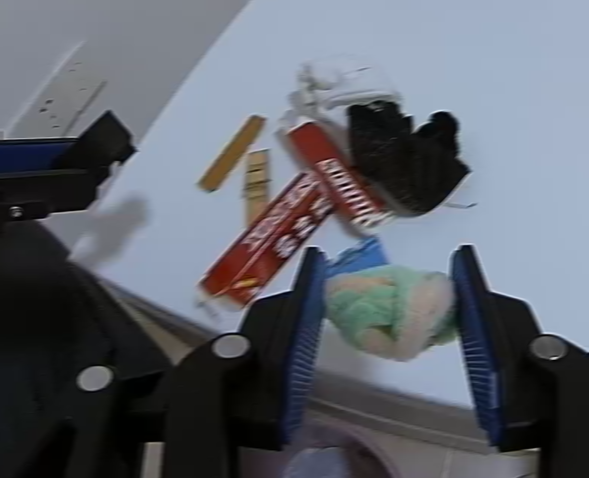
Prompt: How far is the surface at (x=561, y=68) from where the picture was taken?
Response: Maybe 25.7 centimeters.

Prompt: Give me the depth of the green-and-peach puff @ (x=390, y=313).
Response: The depth is 10.8 centimeters.

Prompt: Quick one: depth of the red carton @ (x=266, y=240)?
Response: 23.2 centimeters from the camera.

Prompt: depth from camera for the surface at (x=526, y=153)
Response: It's roughly 23.4 centimeters from the lens.

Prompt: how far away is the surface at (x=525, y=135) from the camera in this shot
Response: The camera is 24.0 centimeters from the surface at (x=525, y=135).

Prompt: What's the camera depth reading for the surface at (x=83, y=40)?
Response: Maybe 64.6 centimeters.

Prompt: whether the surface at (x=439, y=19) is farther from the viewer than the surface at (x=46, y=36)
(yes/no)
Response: No

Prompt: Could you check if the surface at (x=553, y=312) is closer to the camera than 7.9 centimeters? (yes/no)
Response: No

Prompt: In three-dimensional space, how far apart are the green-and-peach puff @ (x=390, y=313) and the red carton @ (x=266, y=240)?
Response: My estimate is 13.1 centimeters.

